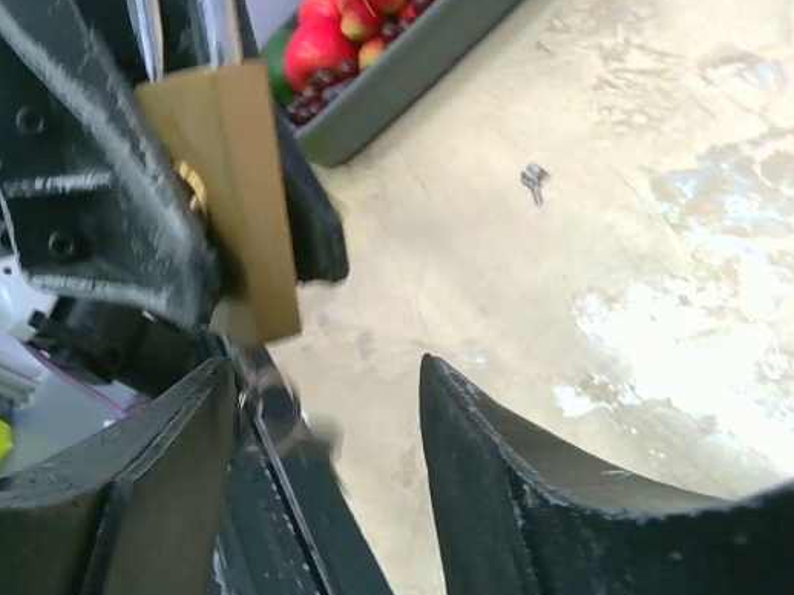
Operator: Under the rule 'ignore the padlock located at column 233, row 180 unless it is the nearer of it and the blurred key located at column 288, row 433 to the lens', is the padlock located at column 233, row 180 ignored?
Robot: no
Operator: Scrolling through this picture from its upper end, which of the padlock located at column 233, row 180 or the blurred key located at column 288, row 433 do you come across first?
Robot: the padlock
